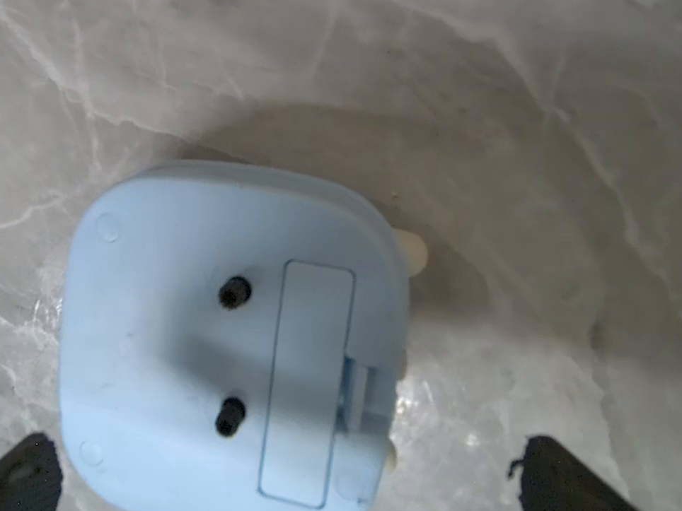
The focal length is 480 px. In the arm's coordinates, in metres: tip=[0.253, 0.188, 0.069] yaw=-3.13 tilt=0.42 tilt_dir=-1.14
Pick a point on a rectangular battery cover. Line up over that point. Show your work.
Rectangular battery cover: at (319, 288)
Spot straight below the gripper: (304, 406)
Offset right in the image: about 0.003 m
Offset up in the image: about 0.028 m
Image right, in the arm's axes = (cos(yaw), sin(yaw)) = (cos(-3.13), sin(-3.13)) = (-1.000, -0.012)
Image up, in the arm's axes = (-sin(yaw), cos(yaw)) = (0.012, -1.000)
Move = offset right * image right + offset up * image up = 0.003 * (-1.000, -0.012) + 0.028 * (0.012, -1.000) = (-0.003, -0.028) m
New position = tip + move = (0.253, 0.188) + (-0.003, -0.028) = (0.250, 0.160) m
Distance to move = sqrt((-0.003)^2 + (-0.028)^2) = 0.028 m
Lined up before moving (within 0.02 m)? 0.028 >= 0.02, so no
